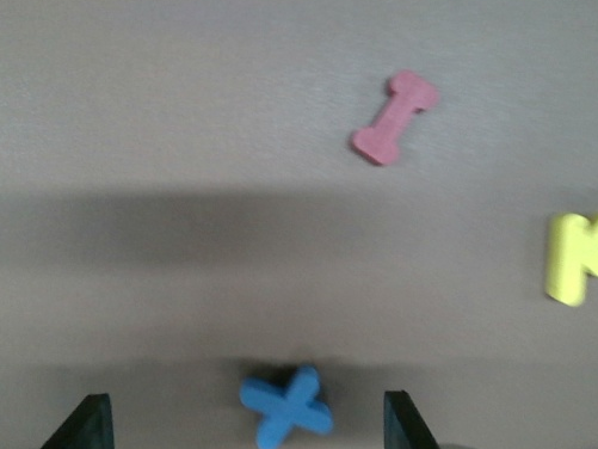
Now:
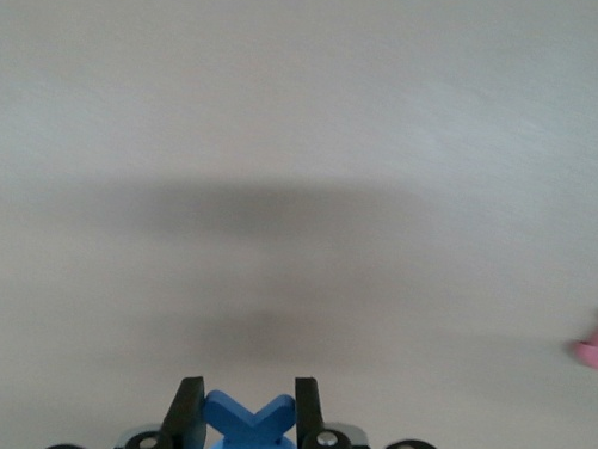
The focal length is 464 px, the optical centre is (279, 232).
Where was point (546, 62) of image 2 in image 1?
out of view
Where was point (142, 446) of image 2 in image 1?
on the gripper
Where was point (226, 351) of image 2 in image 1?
out of view
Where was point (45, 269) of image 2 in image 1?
out of view
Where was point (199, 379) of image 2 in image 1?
on the gripper
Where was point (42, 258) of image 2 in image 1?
out of view
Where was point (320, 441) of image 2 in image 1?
on the gripper
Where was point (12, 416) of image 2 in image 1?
out of view
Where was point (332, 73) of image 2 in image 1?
out of view
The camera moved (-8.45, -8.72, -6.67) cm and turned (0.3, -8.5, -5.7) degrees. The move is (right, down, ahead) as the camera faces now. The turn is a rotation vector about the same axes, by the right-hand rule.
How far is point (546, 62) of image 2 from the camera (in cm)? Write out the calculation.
In image 1: out of view, so can't triangulate
Estimated depth ~ 21.7 cm
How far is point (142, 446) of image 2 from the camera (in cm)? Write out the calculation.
In image 1: it moves with the camera, so can't triangulate
Estimated depth ~ 11.4 cm
